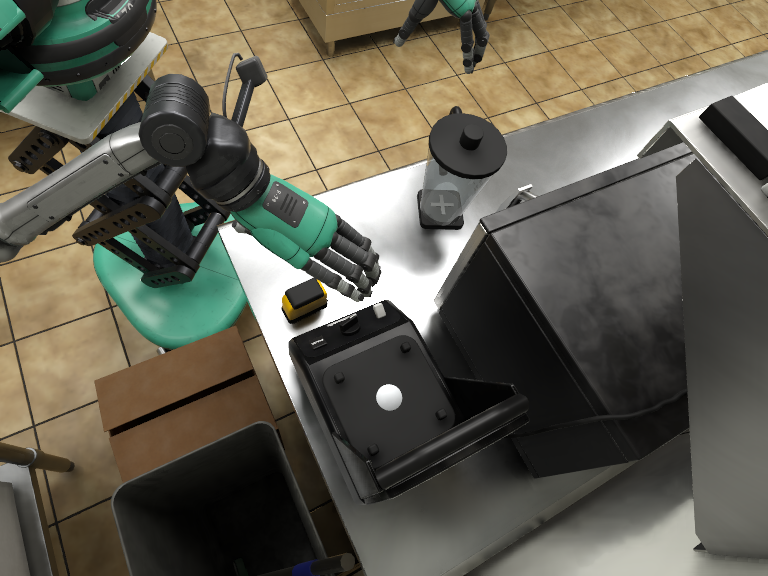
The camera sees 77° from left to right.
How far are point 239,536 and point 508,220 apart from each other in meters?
1.30

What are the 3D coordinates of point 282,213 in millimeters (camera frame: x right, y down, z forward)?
(-98, -72, 462)

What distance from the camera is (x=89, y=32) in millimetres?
705

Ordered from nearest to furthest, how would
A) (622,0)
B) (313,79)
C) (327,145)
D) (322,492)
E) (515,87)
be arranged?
(322,492) → (327,145) → (313,79) → (515,87) → (622,0)

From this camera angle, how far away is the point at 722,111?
31.3 cm

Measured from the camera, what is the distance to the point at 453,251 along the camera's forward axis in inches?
39.35

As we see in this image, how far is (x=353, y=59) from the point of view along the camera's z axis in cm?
240.2

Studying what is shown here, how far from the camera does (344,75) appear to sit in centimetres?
234.6

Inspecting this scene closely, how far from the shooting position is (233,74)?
2244 millimetres

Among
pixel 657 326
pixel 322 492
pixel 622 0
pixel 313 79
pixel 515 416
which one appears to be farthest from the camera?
pixel 622 0

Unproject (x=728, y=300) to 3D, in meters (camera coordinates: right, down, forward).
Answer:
(0.238, 0.009, 0.332)

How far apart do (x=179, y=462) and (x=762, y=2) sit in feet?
14.16

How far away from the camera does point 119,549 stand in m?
1.39

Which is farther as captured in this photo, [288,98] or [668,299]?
[288,98]

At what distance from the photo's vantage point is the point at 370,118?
2250 millimetres

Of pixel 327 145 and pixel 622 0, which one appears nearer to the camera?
pixel 327 145

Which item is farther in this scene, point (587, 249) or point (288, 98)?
point (288, 98)

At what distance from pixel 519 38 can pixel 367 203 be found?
2183mm

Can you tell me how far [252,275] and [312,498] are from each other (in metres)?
0.93

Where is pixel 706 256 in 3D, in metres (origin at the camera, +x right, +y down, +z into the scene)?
(0.225, -0.022, 0.335)

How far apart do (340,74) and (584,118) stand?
1.46 meters

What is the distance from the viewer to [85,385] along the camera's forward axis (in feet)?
5.15

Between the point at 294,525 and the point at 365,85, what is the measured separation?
192.7 centimetres
